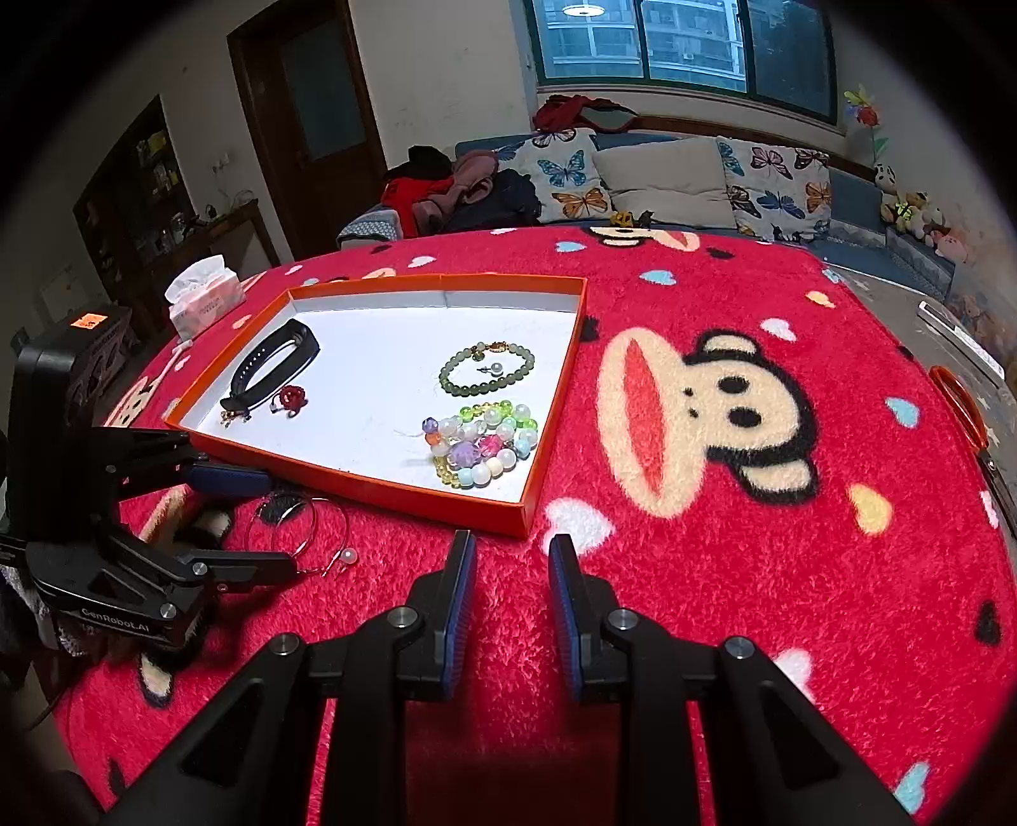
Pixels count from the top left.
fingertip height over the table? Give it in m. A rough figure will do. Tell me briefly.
I'd estimate 0.03 meters.
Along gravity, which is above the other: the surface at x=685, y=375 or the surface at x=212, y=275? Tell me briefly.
The surface at x=212, y=275 is higher.
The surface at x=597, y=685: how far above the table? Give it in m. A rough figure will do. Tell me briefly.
It's 0.07 meters up.
